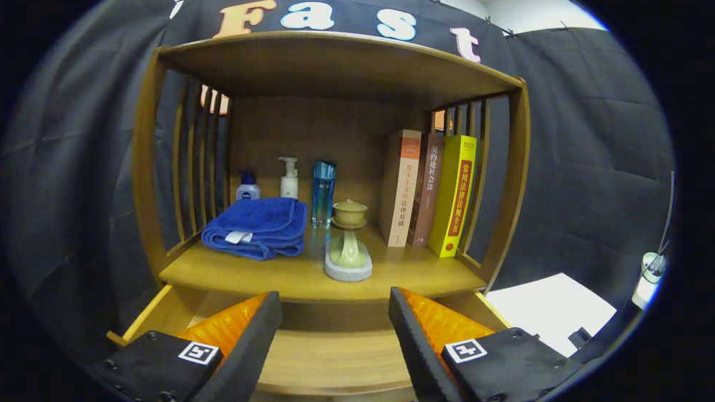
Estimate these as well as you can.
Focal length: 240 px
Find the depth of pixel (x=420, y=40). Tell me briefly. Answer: Approximately 80.9cm.
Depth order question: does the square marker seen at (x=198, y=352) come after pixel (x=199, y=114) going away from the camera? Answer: no
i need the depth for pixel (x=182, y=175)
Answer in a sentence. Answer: It's about 32.6cm away.
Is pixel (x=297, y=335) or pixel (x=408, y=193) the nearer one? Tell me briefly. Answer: Pixel (x=297, y=335), by the look of it.
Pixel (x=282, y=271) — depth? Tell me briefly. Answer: 34.5cm, roughly.
